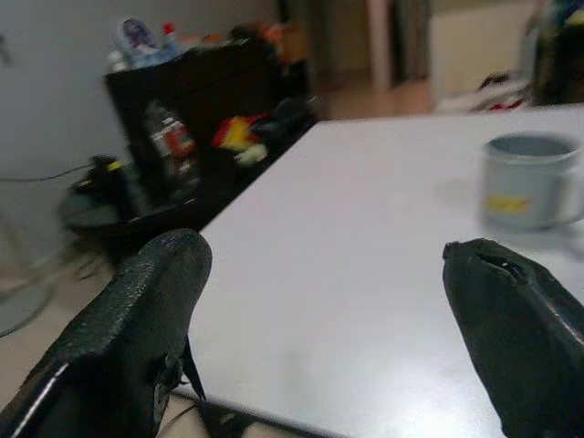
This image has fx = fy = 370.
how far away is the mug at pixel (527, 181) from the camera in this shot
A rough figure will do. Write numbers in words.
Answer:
thirty-six centimetres
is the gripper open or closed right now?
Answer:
it's open
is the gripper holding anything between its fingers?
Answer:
no, there's nothing between its fingers.
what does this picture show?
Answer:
a gripper with two black fingers is over a white table with a grey mug on the right, and there's a blurry, cluttered room behind it.
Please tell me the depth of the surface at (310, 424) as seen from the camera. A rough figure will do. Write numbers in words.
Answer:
twenty-six centimetres
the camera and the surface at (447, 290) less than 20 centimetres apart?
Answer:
yes
